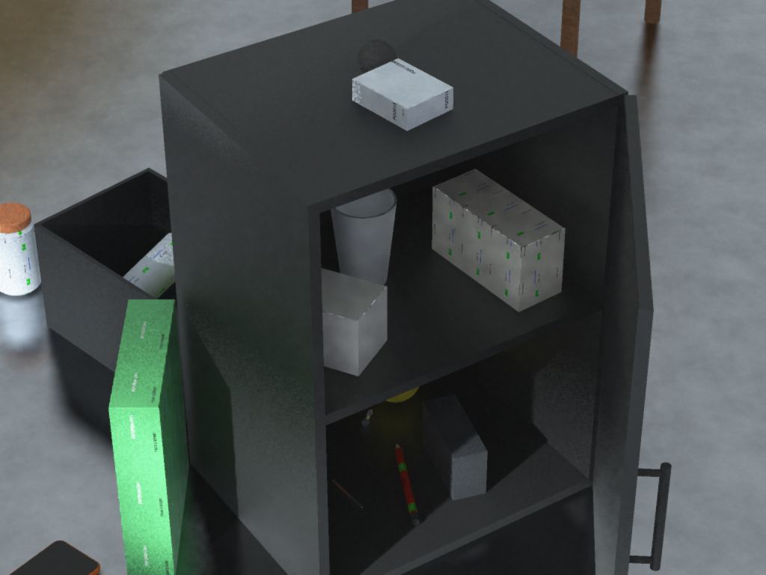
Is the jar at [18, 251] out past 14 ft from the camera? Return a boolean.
false

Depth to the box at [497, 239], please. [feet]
7.2

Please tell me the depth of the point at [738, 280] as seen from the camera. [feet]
9.1

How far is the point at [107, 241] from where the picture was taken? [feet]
8.8

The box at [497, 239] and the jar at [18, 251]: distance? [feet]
2.6

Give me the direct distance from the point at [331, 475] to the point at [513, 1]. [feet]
4.4

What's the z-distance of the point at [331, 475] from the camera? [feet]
7.9

